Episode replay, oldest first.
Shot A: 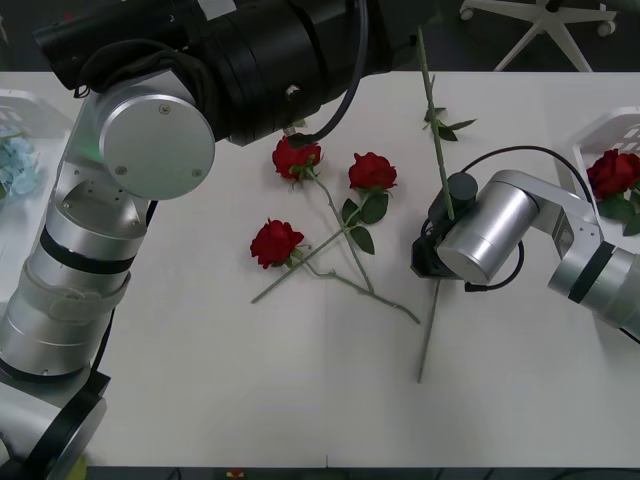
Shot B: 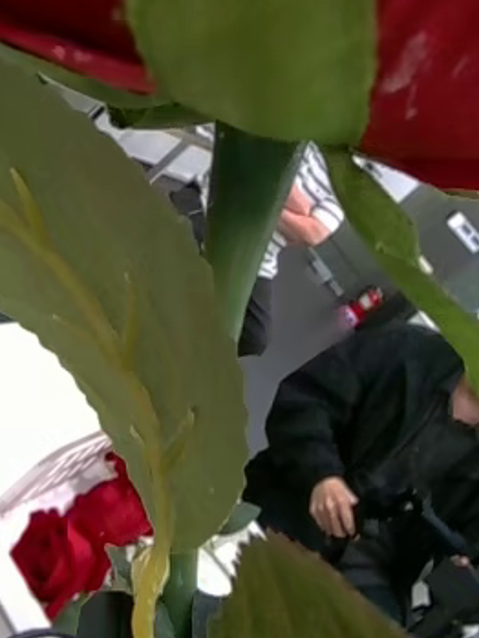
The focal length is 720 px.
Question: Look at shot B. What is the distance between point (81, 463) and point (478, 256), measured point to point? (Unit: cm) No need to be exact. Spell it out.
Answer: Five hundred thirty centimetres.

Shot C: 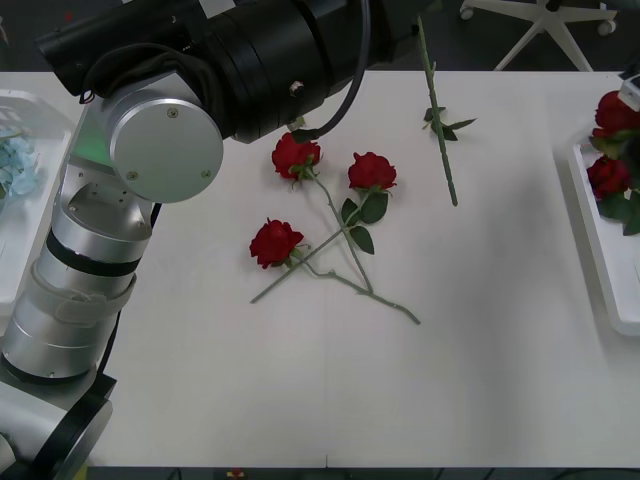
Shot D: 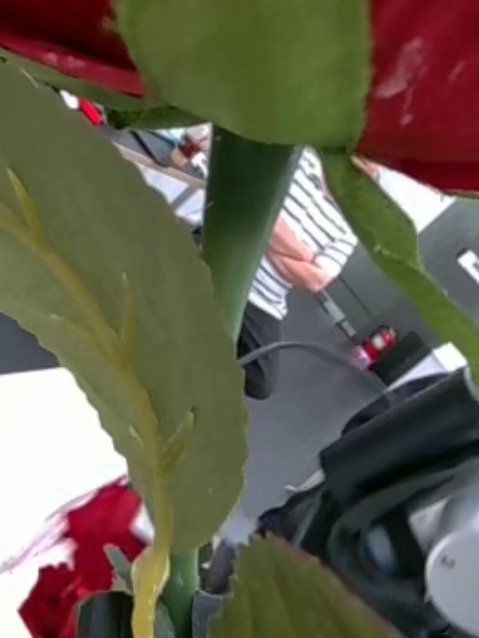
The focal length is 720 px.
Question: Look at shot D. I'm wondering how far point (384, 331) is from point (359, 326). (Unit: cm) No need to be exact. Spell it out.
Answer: Nineteen centimetres.

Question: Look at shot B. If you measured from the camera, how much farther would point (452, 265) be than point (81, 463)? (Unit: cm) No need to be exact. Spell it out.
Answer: Four hundred ninety-two centimetres.

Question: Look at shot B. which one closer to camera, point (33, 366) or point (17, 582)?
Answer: Point (17, 582).

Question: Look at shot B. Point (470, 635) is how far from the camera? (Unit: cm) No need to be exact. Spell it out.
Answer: Ninety-five centimetres.

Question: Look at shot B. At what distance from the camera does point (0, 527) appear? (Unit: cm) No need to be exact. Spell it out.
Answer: Sixty-two centimetres.

